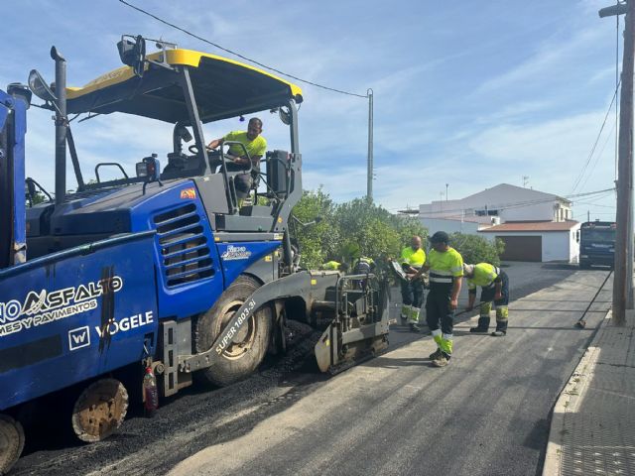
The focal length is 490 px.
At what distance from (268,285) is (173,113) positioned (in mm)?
2107

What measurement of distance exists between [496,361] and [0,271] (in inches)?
206

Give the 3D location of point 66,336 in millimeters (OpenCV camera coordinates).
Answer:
(-1532, 604, 2979)

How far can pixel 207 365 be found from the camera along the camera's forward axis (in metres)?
4.00

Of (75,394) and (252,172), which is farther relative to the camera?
(252,172)

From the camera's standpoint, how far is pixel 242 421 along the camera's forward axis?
12.7ft

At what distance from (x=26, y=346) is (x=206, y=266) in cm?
150

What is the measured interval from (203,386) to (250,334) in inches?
25.0

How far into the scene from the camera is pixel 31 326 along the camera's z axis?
9.16 feet

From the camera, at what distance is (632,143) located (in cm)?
855

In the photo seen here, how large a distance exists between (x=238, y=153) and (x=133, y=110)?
118cm

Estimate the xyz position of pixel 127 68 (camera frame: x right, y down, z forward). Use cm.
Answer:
(-170, -152, 436)

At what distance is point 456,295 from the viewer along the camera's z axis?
603 cm

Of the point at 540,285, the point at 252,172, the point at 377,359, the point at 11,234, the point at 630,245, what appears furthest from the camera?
the point at 540,285

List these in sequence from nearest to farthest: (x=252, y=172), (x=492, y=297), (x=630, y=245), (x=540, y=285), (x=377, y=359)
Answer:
(x=252, y=172) → (x=377, y=359) → (x=492, y=297) → (x=630, y=245) → (x=540, y=285)

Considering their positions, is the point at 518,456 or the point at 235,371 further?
the point at 235,371

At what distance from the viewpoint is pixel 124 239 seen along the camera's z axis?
3.28 meters

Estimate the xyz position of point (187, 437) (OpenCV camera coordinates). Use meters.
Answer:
(-0.96, 1.47, 3.58)

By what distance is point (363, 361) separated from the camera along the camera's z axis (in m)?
5.73

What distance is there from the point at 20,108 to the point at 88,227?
93cm

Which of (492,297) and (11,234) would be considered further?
(492,297)

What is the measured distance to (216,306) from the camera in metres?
4.17

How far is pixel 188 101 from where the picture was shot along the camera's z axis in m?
4.10
